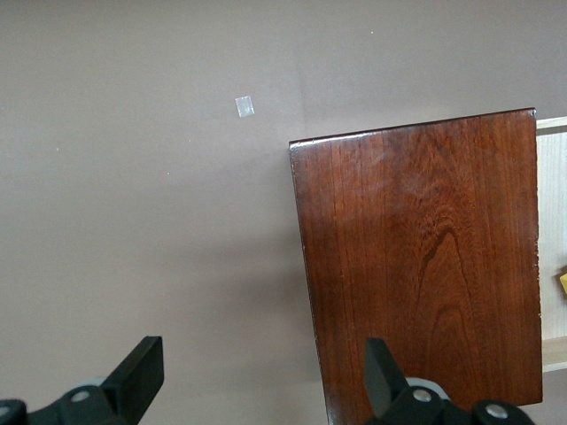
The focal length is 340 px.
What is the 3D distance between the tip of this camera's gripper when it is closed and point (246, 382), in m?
0.521

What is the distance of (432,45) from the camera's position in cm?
53.3

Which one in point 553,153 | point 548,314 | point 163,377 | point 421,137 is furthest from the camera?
point 548,314

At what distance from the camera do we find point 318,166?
0.354 m

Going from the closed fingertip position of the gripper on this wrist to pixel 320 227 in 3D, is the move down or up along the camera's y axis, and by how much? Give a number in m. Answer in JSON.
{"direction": "up", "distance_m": 0.050}

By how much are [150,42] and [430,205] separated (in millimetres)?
476

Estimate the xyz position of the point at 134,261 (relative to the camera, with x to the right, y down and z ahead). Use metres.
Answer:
(-0.260, 0.078, 0.585)

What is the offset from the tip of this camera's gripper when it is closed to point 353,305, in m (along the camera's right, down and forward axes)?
(0.085, 0.037, 0.214)

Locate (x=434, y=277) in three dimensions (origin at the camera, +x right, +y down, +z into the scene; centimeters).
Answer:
(16.3, 6.7, 37.5)

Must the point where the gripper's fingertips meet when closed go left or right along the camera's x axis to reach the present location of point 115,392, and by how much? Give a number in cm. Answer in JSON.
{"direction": "left", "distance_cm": 4.7}

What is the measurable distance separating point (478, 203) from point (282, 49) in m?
0.366

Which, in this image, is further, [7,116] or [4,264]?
[4,264]

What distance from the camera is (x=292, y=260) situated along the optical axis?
1.926 feet

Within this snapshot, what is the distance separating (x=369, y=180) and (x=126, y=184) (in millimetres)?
408

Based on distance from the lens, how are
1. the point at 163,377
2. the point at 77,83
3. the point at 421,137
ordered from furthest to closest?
the point at 77,83 > the point at 421,137 > the point at 163,377

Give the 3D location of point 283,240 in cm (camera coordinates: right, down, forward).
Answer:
(-0.4, 4.1, 58.1)

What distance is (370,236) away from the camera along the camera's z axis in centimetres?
36.6

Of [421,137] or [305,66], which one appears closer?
[421,137]

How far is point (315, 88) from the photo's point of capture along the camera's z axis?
542 millimetres

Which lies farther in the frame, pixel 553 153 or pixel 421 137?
pixel 553 153

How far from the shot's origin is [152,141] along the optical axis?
21.78 inches

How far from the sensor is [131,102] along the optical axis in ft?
1.781

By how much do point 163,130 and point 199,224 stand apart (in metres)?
0.163

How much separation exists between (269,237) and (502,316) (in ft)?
1.130

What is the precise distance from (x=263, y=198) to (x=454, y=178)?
30.1cm

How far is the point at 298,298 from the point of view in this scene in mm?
598

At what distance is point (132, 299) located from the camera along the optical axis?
0.596 meters
